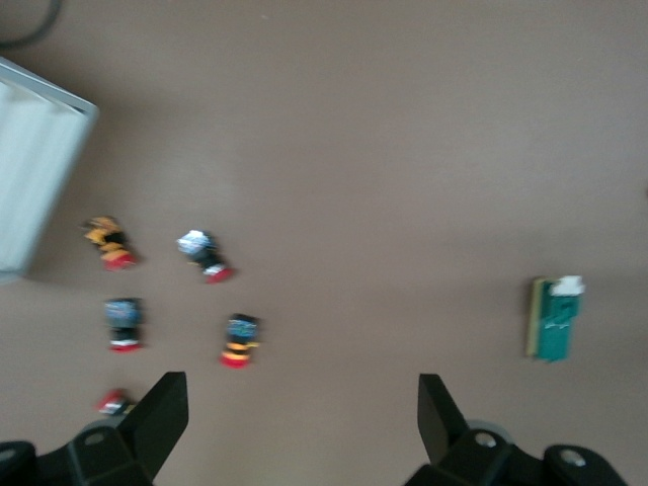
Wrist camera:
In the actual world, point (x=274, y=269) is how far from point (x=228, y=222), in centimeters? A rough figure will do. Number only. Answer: 10
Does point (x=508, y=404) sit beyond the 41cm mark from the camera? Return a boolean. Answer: True
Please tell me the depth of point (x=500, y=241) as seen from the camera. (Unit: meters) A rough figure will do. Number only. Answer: 0.60
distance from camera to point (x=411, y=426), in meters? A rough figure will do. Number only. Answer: 0.63
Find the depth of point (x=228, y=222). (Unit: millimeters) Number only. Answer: 583
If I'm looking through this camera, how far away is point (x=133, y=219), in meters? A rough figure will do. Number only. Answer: 0.58
